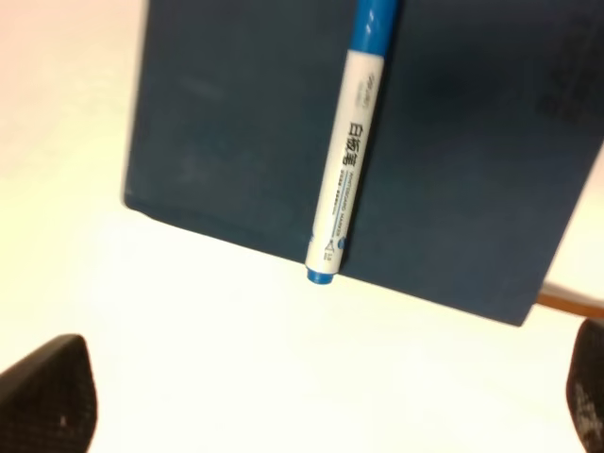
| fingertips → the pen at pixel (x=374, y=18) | 160 mm |
